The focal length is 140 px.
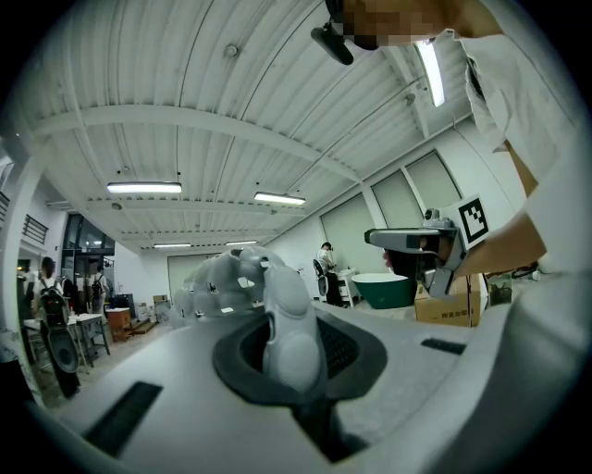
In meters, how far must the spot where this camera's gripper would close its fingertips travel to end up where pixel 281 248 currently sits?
5.827

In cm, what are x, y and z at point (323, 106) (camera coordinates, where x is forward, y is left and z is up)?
(138.4, -37.7, 161.9)

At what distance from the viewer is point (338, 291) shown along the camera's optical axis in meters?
3.177

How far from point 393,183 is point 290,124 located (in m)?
2.579

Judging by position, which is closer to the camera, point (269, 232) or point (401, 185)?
point (401, 185)

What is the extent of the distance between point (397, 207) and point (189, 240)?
6.026m

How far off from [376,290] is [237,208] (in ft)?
11.126

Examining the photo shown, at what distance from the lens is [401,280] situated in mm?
1964

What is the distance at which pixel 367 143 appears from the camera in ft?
6.873

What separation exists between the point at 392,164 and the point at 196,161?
3.787 meters

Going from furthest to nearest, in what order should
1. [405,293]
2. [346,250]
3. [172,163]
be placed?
[346,250] → [405,293] → [172,163]

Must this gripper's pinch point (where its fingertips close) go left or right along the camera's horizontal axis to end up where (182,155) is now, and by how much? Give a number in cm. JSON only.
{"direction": "left", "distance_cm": 154.7}

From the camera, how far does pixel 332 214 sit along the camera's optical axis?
402.8cm

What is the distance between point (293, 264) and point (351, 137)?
14.595 ft

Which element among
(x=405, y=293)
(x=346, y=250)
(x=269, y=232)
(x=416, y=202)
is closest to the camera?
(x=405, y=293)

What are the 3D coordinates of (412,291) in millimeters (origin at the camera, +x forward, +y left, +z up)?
(1856, -2006, -955)

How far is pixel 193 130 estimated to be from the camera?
1.234 meters

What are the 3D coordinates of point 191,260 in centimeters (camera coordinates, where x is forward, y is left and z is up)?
(464.8, 389.3, -99.2)

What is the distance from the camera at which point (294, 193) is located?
3.322m

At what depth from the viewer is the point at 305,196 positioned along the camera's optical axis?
364.5 centimetres

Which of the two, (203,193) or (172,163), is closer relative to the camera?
(172,163)

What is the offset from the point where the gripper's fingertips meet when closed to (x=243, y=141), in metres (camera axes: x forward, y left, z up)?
(1.543, 0.689, 1.340)

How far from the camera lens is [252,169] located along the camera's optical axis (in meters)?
2.244

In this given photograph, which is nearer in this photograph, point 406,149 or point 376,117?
point 376,117

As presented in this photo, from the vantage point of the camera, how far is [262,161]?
2.119 meters

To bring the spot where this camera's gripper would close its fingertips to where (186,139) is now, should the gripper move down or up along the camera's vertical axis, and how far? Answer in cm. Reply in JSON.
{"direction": "up", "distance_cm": 126.2}

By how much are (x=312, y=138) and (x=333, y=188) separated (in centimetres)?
181.6
